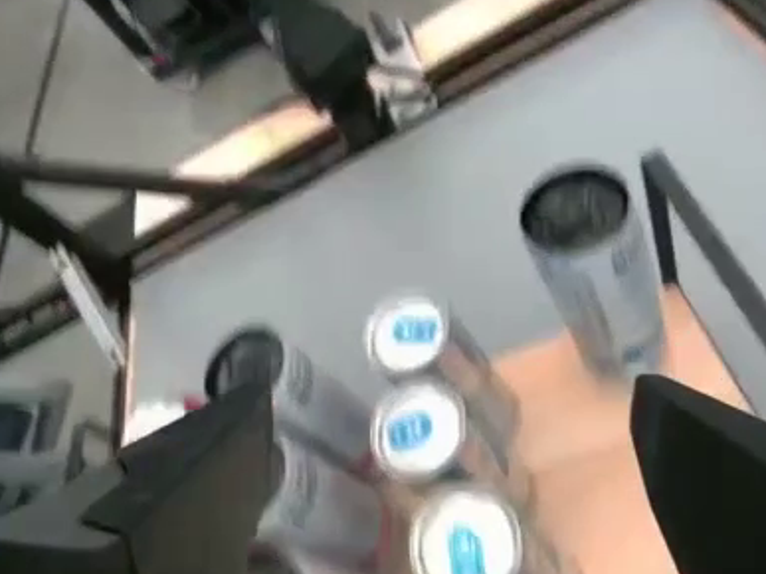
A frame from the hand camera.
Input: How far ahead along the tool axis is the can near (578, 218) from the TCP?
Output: 8.4 in
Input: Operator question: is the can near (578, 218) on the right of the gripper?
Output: yes
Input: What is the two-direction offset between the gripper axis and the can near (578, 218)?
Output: right by 3.5 in and down by 0.8 in
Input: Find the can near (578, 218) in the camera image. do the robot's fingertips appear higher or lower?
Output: lower
